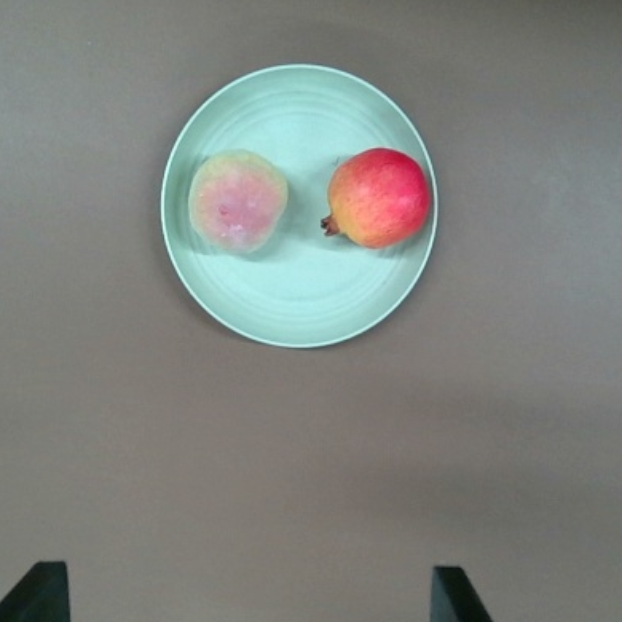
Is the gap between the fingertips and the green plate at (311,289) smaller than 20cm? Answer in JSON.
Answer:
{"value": false}
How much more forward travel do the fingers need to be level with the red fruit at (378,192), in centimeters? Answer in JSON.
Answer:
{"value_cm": 31.1}
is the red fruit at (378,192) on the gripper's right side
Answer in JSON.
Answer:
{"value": true}
